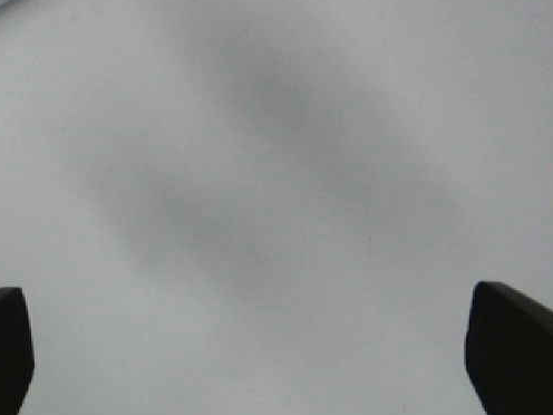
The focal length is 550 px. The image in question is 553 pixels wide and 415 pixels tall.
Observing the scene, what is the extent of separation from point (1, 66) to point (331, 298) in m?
0.221

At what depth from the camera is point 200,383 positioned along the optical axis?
298mm

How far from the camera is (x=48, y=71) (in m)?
0.296

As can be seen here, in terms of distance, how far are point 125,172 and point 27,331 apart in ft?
0.616

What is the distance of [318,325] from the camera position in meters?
0.303

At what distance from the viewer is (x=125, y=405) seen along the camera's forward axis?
0.298 m

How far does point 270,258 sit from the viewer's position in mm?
301

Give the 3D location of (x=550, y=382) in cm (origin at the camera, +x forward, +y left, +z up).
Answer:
(9.7, -4.6, -2.9)

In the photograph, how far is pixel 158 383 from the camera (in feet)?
0.976

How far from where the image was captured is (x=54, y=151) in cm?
29.6

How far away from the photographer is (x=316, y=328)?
302 mm

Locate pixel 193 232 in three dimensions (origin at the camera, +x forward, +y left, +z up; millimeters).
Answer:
(299, 45, -14)

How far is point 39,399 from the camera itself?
29.6cm

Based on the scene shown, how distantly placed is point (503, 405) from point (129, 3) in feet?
0.888

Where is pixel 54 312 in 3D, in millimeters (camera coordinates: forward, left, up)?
(296, 120, -57)

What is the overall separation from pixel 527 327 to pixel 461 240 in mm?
217

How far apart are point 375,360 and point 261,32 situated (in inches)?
7.50

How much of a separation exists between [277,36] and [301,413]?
205 mm
